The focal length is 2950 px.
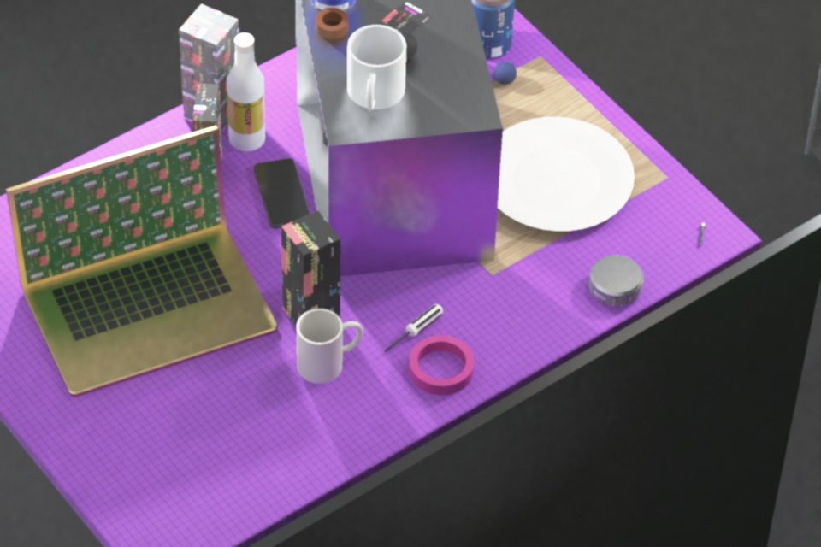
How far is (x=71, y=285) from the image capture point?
4684 millimetres

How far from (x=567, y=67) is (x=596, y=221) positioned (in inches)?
14.61

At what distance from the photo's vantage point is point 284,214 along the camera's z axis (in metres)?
4.797

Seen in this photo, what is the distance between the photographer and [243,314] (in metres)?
4.654

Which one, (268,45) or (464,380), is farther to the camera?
(268,45)

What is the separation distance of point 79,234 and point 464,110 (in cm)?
64.3

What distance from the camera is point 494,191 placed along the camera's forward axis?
15.175 ft

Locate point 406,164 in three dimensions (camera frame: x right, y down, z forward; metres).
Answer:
(-0.006, -0.168, 4.544)

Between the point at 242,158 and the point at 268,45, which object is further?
the point at 268,45

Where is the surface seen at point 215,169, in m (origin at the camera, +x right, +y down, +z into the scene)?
(-0.308, -0.165, 4.680)

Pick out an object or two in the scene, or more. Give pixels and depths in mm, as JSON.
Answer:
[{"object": "box", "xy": [310, 267], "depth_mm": 4520}, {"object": "phone", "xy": [280, 191], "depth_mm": 4828}]

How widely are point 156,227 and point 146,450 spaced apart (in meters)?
0.405

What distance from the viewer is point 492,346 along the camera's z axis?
463.9cm

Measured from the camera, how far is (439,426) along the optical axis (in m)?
4.536

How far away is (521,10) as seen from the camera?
6.457 m

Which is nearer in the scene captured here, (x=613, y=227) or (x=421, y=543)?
(x=421, y=543)

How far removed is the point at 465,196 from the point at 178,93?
176.9cm

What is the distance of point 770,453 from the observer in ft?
16.525
